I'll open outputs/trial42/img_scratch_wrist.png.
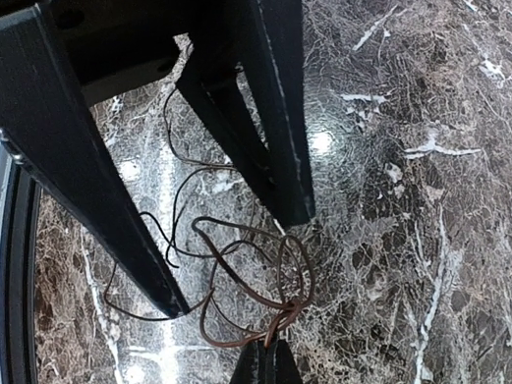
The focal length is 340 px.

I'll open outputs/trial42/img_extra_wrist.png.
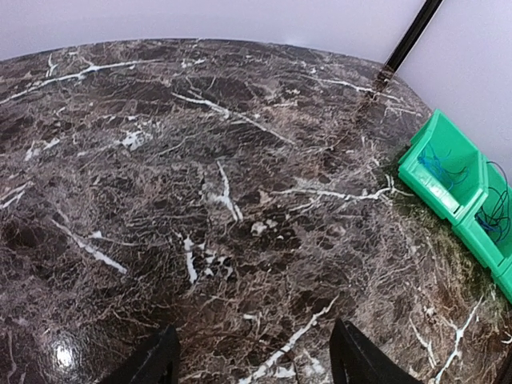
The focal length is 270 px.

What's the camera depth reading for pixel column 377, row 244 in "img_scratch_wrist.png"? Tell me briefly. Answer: The depth of pixel column 377, row 244 in "img_scratch_wrist.png" is 23.3 cm.
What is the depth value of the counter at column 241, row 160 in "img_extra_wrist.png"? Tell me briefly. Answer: The counter at column 241, row 160 in "img_extra_wrist.png" has a depth from the camera of 29.5 cm.
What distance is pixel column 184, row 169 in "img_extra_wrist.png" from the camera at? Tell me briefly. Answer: Measured from the camera, pixel column 184, row 169 in "img_extra_wrist.png" is 26.7 cm away.
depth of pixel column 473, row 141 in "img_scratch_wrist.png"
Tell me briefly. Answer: The distance from the camera to pixel column 473, row 141 in "img_scratch_wrist.png" is 24.1 cm.
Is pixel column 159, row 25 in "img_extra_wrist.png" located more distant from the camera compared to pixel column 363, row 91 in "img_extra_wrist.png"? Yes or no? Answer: no
